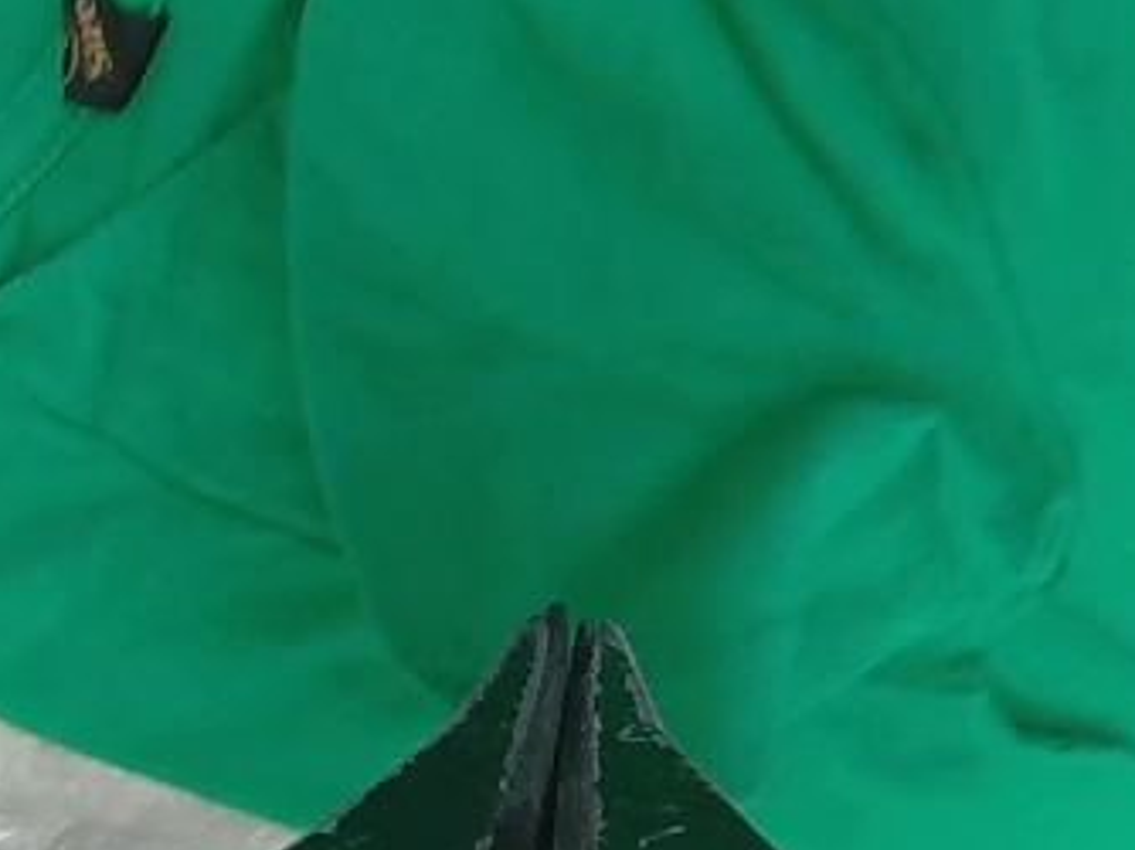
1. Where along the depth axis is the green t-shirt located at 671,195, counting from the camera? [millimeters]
234
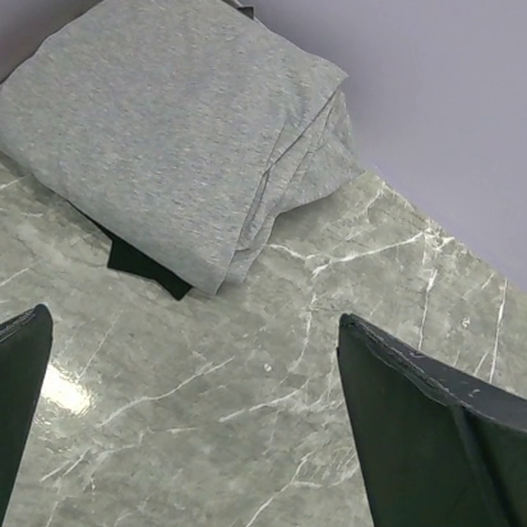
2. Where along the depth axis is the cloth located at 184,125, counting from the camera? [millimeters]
425
